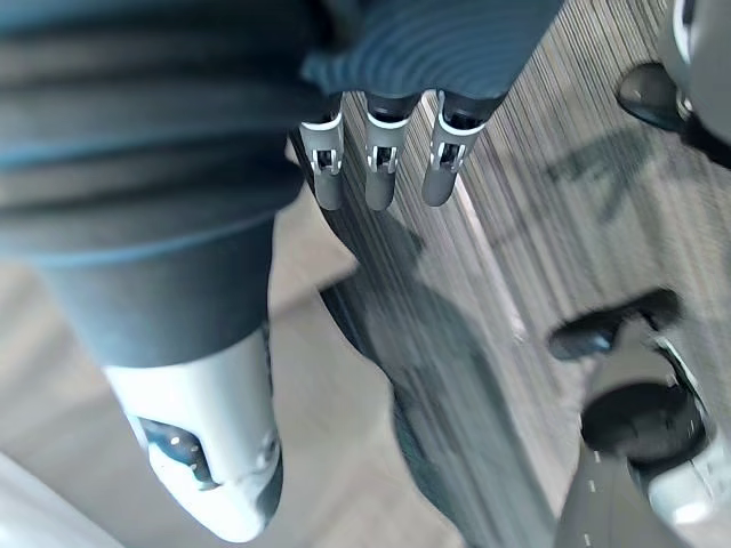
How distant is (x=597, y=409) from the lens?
0.30m

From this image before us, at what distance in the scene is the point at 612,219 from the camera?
0.51 metres

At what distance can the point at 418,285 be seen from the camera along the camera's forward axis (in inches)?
27.19

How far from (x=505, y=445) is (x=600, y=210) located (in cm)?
49.0

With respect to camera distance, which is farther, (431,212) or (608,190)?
(431,212)

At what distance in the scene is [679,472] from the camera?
0.888 ft

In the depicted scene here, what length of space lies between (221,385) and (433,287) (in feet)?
2.08

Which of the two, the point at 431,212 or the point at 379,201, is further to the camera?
the point at 431,212

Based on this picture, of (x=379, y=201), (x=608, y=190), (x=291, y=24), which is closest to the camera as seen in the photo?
(x=291, y=24)

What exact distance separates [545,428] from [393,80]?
2.480 ft

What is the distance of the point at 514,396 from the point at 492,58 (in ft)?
2.32

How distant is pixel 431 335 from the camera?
2.337 feet

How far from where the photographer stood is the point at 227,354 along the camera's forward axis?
0.07 m

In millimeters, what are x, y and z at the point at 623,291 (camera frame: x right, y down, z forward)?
(408, 7, 527)

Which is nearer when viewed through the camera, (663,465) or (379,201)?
(379,201)

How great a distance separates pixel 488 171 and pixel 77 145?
606 mm

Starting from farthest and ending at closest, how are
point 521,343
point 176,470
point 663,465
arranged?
1. point 521,343
2. point 663,465
3. point 176,470

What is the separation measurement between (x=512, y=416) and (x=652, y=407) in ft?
1.43

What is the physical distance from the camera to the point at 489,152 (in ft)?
1.83

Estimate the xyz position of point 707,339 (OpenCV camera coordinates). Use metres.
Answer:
(0.512, 0.077, 0.495)

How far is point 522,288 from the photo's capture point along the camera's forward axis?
0.59 meters

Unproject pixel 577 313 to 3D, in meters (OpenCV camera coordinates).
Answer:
(0.363, 0.043, 0.567)

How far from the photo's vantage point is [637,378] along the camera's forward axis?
307mm
